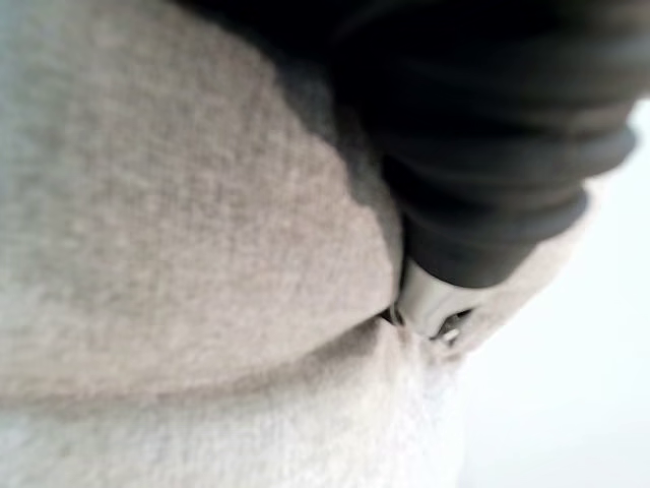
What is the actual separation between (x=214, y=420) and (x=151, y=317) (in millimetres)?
31

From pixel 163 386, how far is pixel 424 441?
3.65 inches

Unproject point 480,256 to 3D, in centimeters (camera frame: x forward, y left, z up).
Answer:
(7.1, -3.4, -0.1)

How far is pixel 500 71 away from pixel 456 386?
4.60 inches

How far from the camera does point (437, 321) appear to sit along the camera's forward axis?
3.57 inches

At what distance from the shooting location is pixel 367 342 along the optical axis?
0.096m

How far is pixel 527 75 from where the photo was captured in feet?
0.151

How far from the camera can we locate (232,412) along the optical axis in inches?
2.96

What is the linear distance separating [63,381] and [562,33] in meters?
0.102

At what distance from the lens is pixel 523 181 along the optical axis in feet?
0.181

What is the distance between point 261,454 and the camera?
0.251 ft

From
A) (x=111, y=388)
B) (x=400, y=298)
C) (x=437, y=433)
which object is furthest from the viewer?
(x=437, y=433)

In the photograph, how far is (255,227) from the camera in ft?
0.202

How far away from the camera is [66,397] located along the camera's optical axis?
0.064 meters

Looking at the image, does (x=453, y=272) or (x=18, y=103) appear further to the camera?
(x=453, y=272)

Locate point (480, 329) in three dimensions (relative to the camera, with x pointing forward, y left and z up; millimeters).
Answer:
(98, -46, -25)

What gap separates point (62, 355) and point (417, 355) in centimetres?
10.4

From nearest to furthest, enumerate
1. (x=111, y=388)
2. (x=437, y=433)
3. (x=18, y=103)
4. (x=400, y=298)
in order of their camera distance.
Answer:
(x=18, y=103), (x=111, y=388), (x=400, y=298), (x=437, y=433)

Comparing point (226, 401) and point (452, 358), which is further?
point (452, 358)

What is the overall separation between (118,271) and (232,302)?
21 mm

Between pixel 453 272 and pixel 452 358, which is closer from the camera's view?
pixel 453 272

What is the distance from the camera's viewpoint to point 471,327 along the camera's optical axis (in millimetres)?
95

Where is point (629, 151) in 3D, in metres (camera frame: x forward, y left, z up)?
(0.056, -0.054, 0.018)
